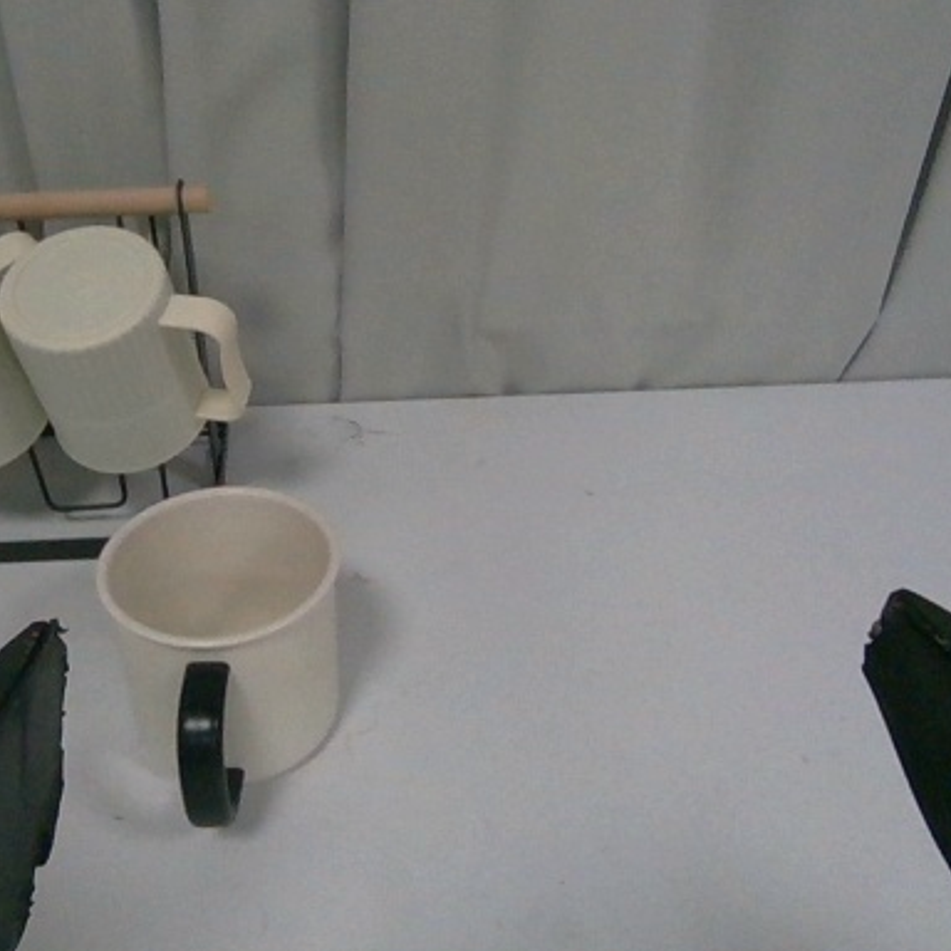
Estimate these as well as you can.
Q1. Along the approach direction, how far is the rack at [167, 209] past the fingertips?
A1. Approx. 38.5 cm

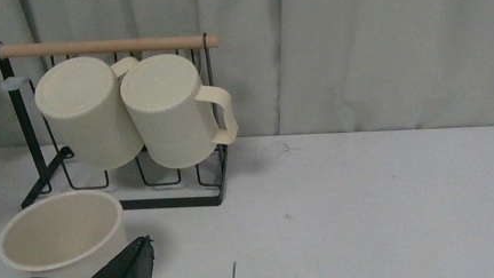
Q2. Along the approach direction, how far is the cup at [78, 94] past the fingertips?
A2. Approx. 30.6 cm

